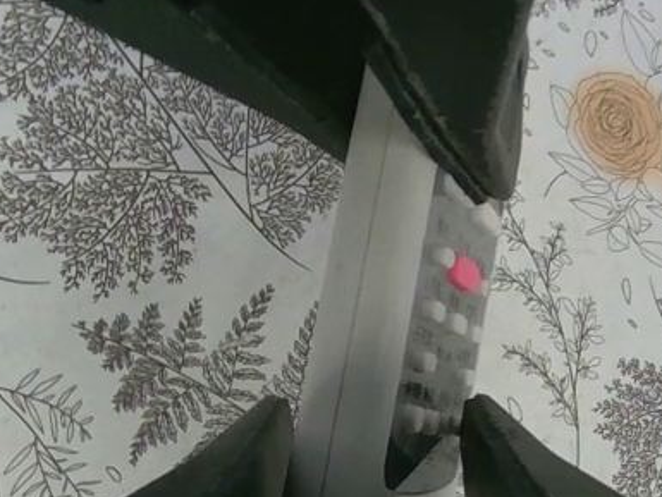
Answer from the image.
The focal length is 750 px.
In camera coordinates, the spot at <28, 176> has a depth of 21.0 centimetres.
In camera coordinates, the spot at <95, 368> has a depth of 20.2 centimetres.
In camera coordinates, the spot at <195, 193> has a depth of 22.0 centimetres.
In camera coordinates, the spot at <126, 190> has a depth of 21.5 centimetres.
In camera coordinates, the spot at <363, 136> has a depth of 12.5 centimetres.
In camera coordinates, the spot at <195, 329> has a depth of 21.0 centimetres.
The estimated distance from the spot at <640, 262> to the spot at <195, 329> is 15.0 centimetres.
